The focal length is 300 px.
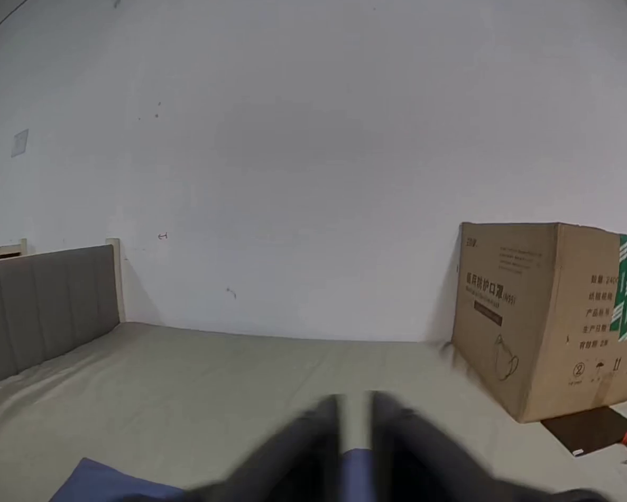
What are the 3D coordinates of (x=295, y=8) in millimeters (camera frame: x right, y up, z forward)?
(-126, 1102, 1094)

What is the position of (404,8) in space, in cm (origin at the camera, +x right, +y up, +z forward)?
(35.8, 111.0, 103.7)

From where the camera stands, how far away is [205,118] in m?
1.179

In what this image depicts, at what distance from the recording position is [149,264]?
1258 mm

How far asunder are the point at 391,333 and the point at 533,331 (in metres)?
0.657

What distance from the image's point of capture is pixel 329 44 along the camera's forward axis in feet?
3.591

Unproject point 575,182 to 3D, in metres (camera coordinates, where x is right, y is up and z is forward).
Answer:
(1.193, 0.342, 1.006)

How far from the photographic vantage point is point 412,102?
1.079 m

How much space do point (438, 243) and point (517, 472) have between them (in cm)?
88.4

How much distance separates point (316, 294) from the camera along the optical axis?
46.68 inches

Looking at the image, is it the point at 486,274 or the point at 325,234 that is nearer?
the point at 486,274

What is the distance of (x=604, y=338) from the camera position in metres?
0.484

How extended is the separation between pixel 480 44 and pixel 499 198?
0.731 metres

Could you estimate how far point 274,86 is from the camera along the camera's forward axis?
1137 millimetres

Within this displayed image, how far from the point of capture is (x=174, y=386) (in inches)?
29.58

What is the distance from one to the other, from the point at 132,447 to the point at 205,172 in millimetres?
1025

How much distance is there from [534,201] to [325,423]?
137.8 cm

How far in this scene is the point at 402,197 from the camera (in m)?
1.120

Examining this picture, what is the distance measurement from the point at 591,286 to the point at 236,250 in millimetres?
1198

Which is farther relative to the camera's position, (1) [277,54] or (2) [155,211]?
(2) [155,211]
